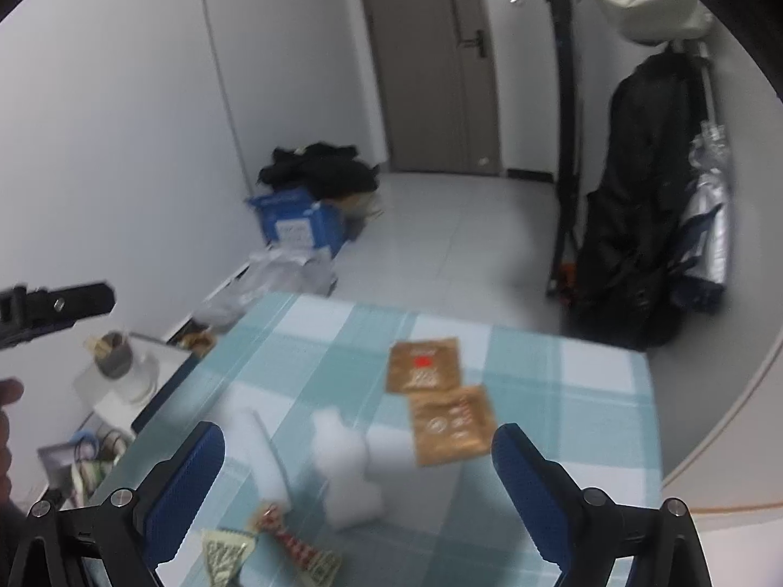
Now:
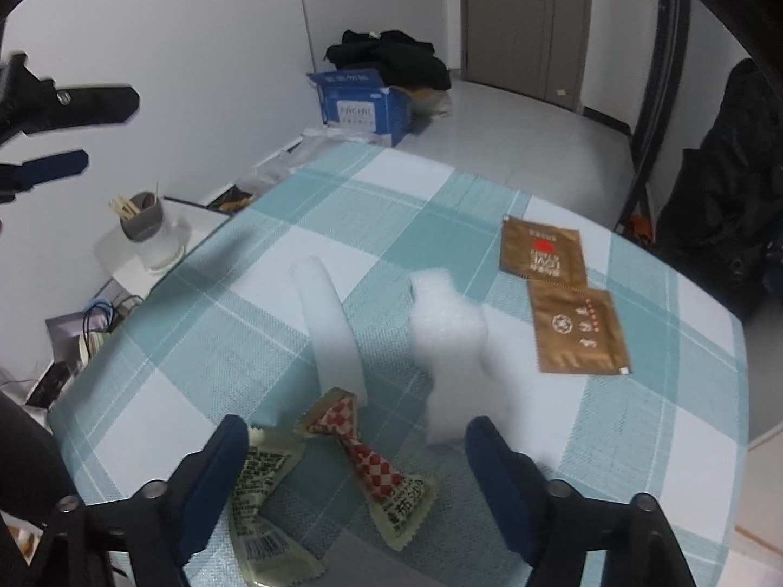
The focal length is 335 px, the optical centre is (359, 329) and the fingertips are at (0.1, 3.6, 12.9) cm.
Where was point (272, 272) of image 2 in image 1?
[219, 420]
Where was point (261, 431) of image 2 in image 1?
[225, 532]
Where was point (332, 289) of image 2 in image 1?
[262, 430]
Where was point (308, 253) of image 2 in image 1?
[244, 404]
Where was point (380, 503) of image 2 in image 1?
[305, 570]
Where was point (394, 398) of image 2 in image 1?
[310, 502]
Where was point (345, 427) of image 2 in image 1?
[275, 524]
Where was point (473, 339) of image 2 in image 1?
[355, 458]
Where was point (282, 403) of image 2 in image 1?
[238, 512]
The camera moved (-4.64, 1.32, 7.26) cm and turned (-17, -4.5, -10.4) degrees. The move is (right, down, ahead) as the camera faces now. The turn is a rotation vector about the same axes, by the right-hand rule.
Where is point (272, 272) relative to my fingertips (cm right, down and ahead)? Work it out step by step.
In image 1: (219, 420)
Lens distortion: too large to triangulate
Depth by eye: about 20.5 cm
Right of the camera: about -5.5 cm
Down from the camera: about -3.6 cm
From the fingertips = (right, down, depth) - fingertips = (-5.5, -3.6, 20.5) - (0.1, 3.6, 12.9) = (-5.6, -7.2, 7.6) cm
If I closed now, would that point be between the fingertips? no
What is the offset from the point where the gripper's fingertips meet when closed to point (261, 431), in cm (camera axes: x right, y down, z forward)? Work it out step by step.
In image 1: (225, 532)
Lens distortion: too large to triangulate
Depth by eye: about 13.5 cm
Right of the camera: about -4.2 cm
Down from the camera: about 4.4 cm
From the fingertips = (right, down, depth) - fingertips = (-4.2, 4.4, 13.5) - (0.1, 3.6, 12.9) = (-4.3, 0.8, 0.6) cm
If I closed now, would that point be between the fingertips? maybe
